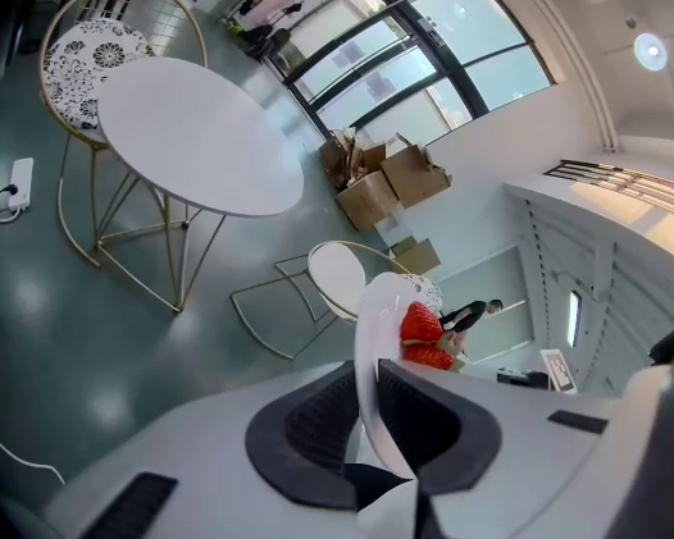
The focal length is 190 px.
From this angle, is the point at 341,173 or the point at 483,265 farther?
the point at 483,265

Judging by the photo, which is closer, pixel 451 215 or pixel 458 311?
pixel 458 311

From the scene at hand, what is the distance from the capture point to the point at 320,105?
285.5 cm

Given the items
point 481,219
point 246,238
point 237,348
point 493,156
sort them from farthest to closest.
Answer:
point 481,219 > point 493,156 > point 246,238 > point 237,348

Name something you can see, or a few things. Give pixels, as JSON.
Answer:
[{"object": "table", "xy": [200, 133]}]

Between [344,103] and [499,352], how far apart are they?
729.2 centimetres

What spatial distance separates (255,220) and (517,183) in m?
3.603

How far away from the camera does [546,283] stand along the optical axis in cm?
270.2

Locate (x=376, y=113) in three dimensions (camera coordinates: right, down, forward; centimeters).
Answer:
(58.6, -271.7, 273.3)

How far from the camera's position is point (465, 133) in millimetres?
2297

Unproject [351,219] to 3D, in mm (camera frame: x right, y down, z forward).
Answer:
(188, -669, 2521)

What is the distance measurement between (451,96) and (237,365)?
435.0 cm

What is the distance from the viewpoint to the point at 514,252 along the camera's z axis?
2899 millimetres

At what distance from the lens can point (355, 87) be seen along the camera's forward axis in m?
2.585

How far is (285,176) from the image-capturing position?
1.497ft

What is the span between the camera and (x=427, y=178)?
2355 millimetres

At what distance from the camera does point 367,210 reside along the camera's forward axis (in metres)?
2.392

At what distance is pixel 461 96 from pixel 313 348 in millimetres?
4211
